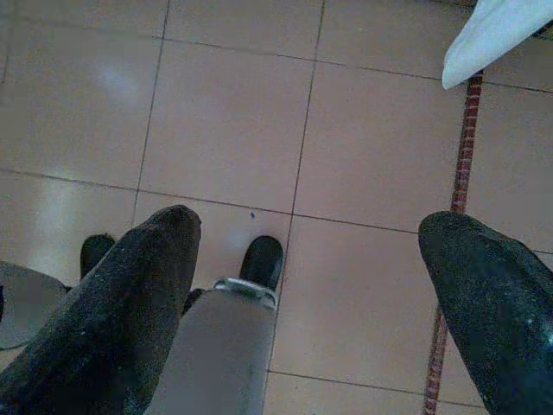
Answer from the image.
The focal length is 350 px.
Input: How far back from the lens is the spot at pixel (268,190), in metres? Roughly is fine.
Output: 0.67 m, roughly.
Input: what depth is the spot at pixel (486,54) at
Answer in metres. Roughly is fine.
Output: 0.49 m from the camera.
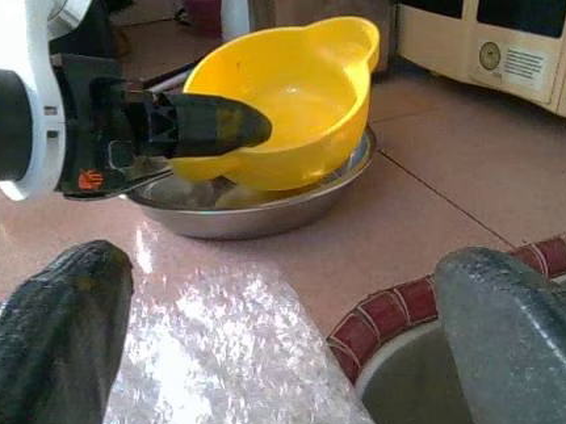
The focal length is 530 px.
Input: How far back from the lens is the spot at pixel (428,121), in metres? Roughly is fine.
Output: 0.41 m, roughly.
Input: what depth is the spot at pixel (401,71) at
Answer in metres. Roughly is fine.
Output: 0.51 m from the camera.
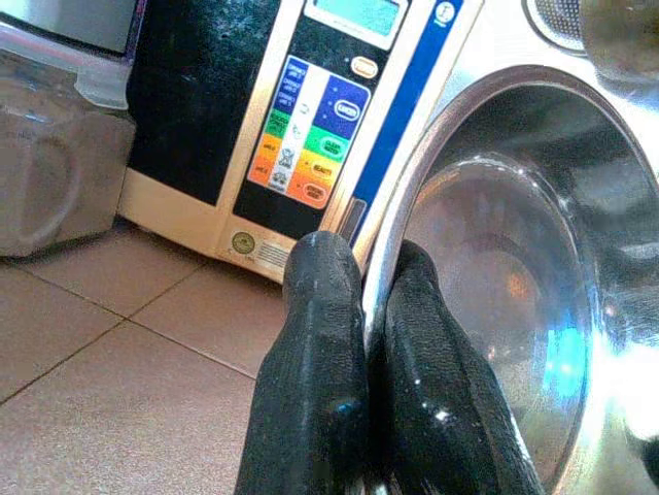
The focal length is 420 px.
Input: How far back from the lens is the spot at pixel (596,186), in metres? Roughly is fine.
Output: 0.17 m, roughly.
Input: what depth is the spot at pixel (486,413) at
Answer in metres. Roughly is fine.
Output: 0.06 m from the camera.
